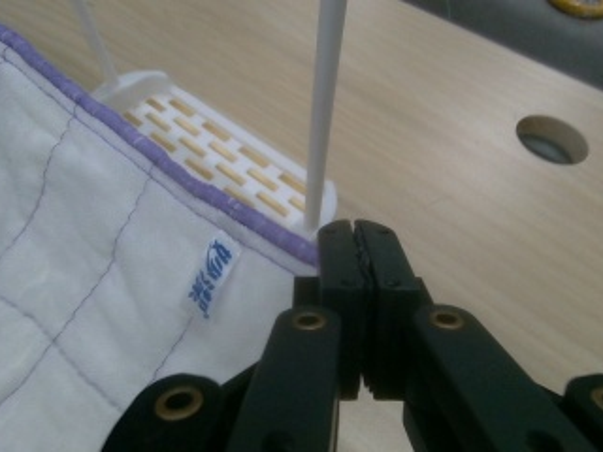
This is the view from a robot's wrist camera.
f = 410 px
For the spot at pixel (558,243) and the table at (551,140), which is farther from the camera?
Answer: the table at (551,140)
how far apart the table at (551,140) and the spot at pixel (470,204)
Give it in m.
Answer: 0.107 m
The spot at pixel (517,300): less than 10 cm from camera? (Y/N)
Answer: N
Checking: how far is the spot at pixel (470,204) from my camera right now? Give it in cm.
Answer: 23.9 cm
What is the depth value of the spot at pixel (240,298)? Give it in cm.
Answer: 16.1 cm
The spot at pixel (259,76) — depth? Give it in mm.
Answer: 298 mm
